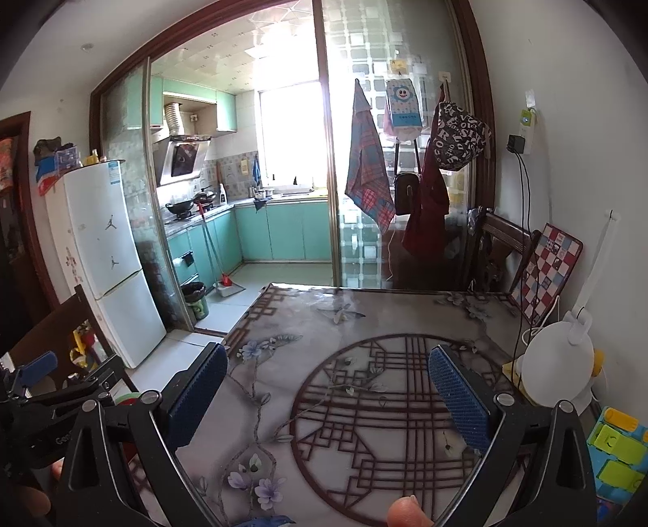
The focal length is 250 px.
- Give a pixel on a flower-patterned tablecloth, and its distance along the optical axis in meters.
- 365,345, 0.535 meters
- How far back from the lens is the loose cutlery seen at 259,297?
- I can't tell, because I don't see any loose cutlery.
